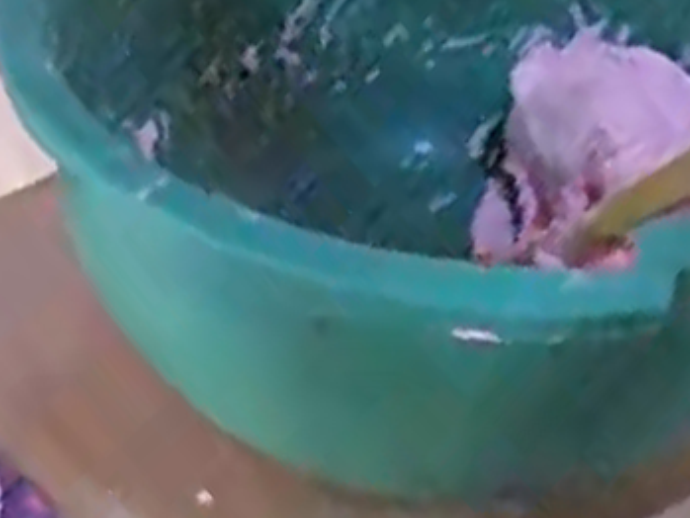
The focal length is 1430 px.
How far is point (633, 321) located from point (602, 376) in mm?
24

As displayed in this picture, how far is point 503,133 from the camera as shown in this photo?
915 mm

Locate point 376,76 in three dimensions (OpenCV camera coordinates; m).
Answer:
(0.020, -0.117, 0.918)

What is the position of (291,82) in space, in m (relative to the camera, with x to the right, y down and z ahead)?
(-0.034, -0.111, 0.897)

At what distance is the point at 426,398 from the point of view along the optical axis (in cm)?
51.1

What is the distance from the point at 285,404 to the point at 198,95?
36.7cm

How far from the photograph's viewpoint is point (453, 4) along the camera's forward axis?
35.64 inches

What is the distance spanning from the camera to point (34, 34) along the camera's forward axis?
0.749 meters

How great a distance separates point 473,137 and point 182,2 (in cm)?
20.7

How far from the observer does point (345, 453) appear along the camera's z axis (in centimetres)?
52.8

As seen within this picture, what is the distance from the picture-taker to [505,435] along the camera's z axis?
1.706 ft

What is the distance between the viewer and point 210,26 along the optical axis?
847 mm

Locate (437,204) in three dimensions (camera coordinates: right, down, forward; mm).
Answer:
(56, -33, 866)

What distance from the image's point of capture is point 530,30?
35.38 inches

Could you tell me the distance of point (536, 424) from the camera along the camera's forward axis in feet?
1.707
